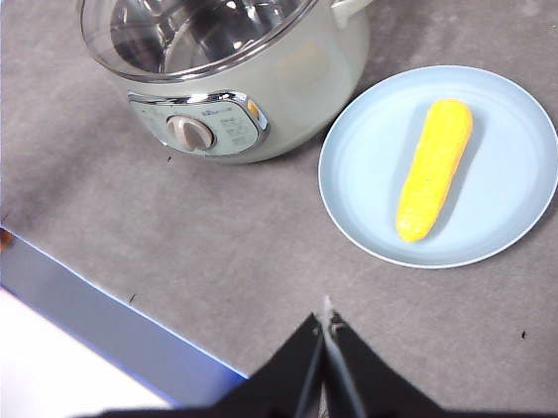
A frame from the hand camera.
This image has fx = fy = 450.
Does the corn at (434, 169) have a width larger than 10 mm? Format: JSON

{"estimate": true}

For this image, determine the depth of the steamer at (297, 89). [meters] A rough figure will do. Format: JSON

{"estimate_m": 0.38}

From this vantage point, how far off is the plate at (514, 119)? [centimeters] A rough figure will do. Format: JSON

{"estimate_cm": 40}

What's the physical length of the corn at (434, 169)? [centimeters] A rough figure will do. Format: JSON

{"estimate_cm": 13}

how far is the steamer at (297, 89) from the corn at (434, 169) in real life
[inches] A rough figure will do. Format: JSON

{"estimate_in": 5}

